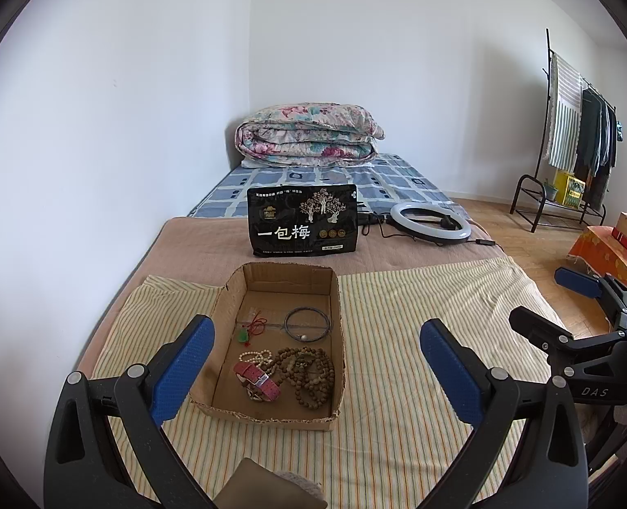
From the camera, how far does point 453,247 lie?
1.944 feet

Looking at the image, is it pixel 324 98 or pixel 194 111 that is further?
pixel 324 98

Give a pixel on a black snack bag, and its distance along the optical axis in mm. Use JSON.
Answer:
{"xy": [303, 226], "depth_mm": 538}

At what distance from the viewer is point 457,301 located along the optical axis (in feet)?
1.396

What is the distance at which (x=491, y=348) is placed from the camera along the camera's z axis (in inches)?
13.01

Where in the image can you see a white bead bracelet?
(255, 354)

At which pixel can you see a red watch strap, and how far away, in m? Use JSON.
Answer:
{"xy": [259, 380], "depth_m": 0.249}

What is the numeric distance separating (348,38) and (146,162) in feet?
4.877

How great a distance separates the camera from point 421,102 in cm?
141.1

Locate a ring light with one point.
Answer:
[430,227]

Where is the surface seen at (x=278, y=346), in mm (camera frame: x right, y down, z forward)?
(-51, 137, 353)

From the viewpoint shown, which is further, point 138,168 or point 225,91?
point 225,91

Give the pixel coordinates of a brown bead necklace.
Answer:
[310,374]

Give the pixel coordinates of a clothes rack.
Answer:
(571, 125)

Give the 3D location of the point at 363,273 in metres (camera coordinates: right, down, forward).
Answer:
(0.102, 0.038, 0.511)

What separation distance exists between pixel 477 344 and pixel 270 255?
45.3 centimetres

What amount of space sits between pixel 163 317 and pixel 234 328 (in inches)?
5.40

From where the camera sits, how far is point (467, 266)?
1.708 ft

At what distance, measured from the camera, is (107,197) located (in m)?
0.390

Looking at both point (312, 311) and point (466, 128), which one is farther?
point (466, 128)

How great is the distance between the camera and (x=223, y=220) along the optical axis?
0.682 metres

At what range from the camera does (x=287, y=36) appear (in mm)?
1156

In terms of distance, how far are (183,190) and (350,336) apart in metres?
0.702
